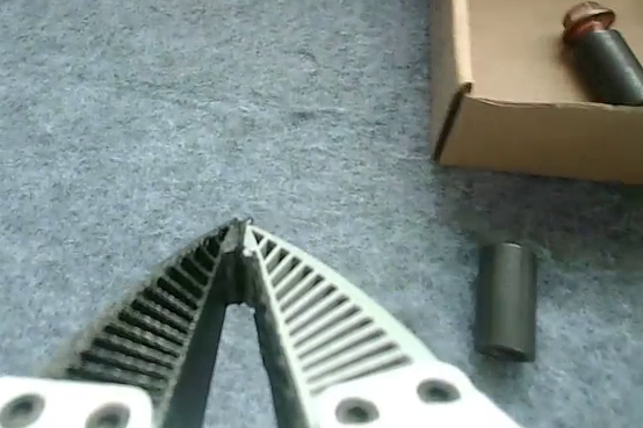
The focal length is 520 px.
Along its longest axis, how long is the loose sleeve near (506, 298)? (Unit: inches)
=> About 1.5 inches.
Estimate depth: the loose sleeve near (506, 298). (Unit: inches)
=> About 6.6 inches.
